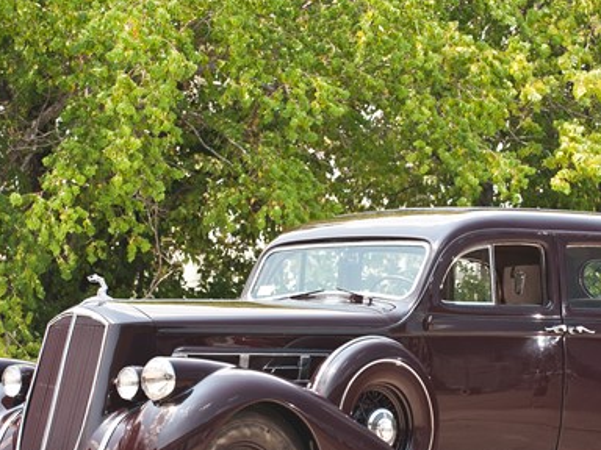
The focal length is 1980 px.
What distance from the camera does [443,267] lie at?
39.7ft

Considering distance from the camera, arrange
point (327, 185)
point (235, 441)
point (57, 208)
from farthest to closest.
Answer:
point (327, 185), point (57, 208), point (235, 441)

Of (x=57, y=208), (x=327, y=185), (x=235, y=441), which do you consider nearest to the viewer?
(x=235, y=441)

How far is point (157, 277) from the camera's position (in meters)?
22.7

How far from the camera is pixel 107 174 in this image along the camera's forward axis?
21634mm

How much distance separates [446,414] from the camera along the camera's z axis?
1187cm

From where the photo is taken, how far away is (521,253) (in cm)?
1255

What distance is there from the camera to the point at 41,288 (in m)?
21.1

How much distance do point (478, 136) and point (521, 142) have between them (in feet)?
9.71

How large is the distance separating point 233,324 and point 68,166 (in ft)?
31.4

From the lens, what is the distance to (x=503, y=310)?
40.2 ft

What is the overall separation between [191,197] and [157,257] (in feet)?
2.74

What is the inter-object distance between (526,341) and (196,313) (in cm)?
221

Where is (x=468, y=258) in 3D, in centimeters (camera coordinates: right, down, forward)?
(105, 21, 1231)

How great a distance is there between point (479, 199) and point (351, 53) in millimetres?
5332

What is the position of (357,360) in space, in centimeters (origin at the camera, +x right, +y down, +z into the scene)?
(33, 77, 1128)

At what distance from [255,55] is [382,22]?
5.45 feet

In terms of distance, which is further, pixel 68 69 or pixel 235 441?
pixel 68 69

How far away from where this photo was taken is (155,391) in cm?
1060

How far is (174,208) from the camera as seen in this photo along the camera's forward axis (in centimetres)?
2376

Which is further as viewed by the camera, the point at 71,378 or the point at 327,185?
the point at 327,185

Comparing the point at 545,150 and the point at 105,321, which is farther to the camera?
the point at 545,150

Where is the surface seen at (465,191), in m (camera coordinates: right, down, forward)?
(1.94, -0.40, 23.31)
